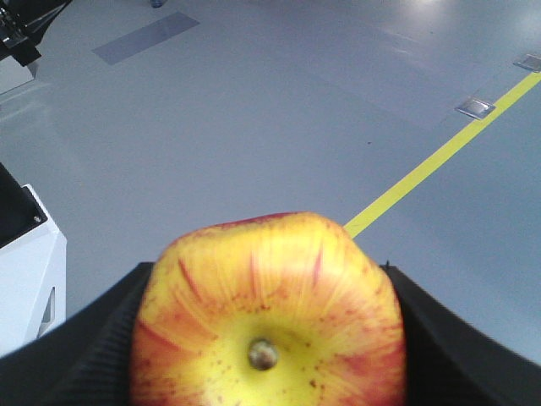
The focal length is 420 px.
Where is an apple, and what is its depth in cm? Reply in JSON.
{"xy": [265, 310], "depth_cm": 8.9}
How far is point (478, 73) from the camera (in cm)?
191.8
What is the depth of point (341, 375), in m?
0.09
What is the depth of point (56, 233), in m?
0.54
